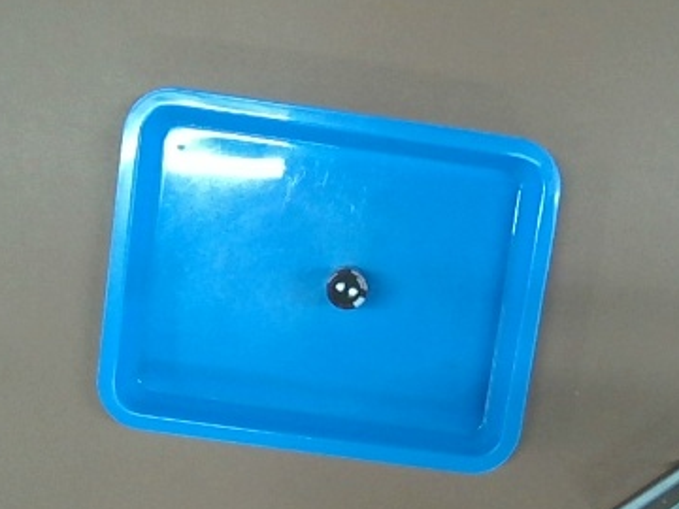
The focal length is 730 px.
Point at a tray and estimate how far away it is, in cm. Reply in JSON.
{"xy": [221, 334], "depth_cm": 59.4}
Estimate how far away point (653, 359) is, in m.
0.609
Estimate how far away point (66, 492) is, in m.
0.606
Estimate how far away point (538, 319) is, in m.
0.575
